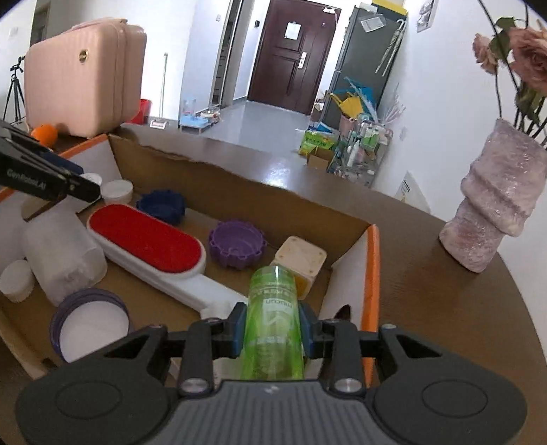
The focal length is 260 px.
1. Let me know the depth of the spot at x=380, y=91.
The spot at x=380, y=91 sits about 94.2in away.
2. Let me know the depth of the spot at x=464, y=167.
The spot at x=464, y=167 sits about 29.3in away.
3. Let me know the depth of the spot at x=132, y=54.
The spot at x=132, y=54 sits about 14.7in away.
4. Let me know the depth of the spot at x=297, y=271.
The spot at x=297, y=271 sits about 8.3in away.
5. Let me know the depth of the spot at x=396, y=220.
The spot at x=396, y=220 sits about 15.9in away.
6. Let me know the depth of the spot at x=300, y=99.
The spot at x=300, y=99 sits about 166.0in away.
